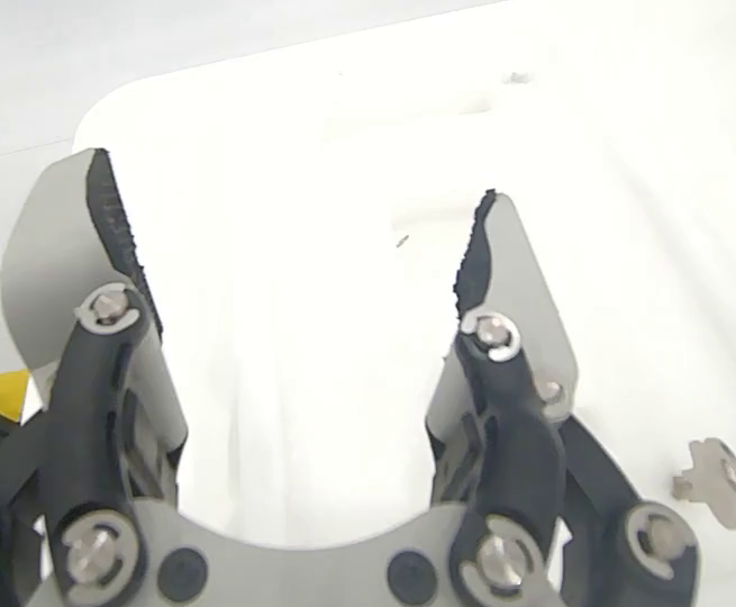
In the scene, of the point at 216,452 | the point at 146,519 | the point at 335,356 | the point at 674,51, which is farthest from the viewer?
the point at 674,51

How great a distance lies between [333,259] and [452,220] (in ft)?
0.188

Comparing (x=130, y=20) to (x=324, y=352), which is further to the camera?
(x=130, y=20)

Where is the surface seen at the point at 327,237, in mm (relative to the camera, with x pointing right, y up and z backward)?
(-18, 29, -241)

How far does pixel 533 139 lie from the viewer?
11.19 inches

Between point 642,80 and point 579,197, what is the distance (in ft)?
0.366

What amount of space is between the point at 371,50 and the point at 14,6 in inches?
76.05

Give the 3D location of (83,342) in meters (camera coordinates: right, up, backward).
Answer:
(-0.047, -0.007, -0.086)

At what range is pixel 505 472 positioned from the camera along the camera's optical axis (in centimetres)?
7.9

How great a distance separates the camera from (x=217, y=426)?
0.197 meters

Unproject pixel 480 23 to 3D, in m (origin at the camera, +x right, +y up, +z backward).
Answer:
(0.081, 0.194, -0.357)

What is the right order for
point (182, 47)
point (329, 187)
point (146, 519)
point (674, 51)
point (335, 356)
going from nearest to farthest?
point (146, 519)
point (335, 356)
point (329, 187)
point (674, 51)
point (182, 47)

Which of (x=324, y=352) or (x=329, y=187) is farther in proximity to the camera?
(x=329, y=187)

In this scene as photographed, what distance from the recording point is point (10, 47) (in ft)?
4.707

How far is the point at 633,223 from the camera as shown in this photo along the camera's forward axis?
28.1 cm

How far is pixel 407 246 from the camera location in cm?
24.1

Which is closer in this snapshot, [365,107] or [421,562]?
[421,562]

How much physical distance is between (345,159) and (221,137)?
0.068 m

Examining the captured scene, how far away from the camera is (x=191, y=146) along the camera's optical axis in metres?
0.279

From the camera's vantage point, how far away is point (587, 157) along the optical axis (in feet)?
0.985

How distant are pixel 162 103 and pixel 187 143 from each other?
5.5 cm

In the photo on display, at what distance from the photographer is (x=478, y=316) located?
99 mm

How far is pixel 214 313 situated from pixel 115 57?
59.14 inches
